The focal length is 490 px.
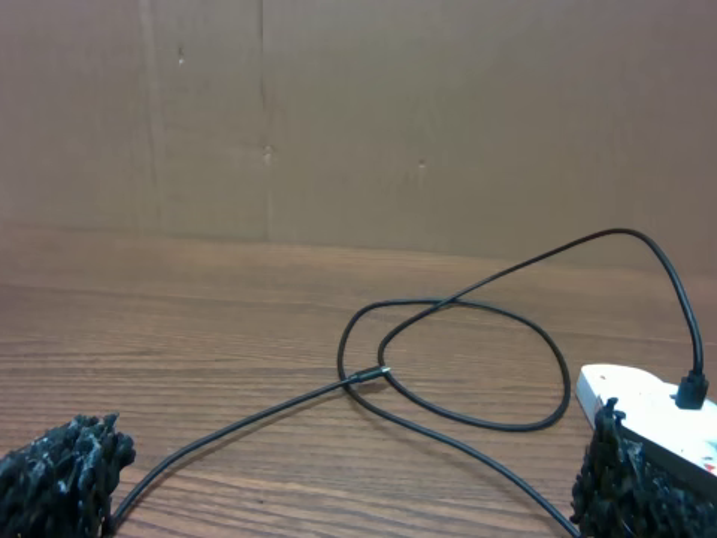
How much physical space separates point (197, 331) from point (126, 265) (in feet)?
0.598

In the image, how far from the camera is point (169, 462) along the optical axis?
309 mm

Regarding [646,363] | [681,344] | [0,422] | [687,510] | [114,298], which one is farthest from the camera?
[114,298]

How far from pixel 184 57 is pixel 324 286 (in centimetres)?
31.8

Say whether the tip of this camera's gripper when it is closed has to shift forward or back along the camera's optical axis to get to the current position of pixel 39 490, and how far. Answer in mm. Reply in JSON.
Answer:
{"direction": "back", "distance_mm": 24}

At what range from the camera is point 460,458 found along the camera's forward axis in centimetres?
32.7

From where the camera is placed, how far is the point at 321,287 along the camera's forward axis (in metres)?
0.537

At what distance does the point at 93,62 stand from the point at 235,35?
18.1cm

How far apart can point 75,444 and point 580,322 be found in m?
0.495

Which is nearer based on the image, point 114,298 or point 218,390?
point 218,390

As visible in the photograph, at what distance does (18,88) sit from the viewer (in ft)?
1.960

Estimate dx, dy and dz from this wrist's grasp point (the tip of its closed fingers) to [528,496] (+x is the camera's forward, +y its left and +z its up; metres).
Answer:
(0.206, -0.106, -0.107)

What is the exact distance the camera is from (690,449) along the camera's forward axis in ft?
0.925

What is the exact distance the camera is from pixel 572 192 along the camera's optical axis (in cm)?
58.7

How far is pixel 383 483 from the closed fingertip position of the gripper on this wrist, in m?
0.234

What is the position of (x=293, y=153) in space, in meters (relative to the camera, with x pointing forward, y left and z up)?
(0.600, 0.081, 0.144)

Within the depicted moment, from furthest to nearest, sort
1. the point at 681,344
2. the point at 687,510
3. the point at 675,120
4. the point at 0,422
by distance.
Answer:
the point at 675,120 → the point at 681,344 → the point at 0,422 → the point at 687,510

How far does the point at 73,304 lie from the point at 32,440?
0.192 m

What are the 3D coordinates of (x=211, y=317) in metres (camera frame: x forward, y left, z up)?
(0.472, 0.143, -0.047)

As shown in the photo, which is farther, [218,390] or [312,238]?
[312,238]

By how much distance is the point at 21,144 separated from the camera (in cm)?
62.6

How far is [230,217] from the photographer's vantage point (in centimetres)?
64.1

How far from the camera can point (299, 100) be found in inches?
22.61

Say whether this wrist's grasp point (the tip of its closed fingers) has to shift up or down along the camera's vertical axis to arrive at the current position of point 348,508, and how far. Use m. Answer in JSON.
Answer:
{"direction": "down", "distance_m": 0.108}

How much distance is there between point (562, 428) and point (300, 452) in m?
0.190

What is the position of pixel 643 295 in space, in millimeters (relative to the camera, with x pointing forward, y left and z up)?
(549, -322, -30)

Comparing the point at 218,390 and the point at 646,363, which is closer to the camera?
the point at 218,390
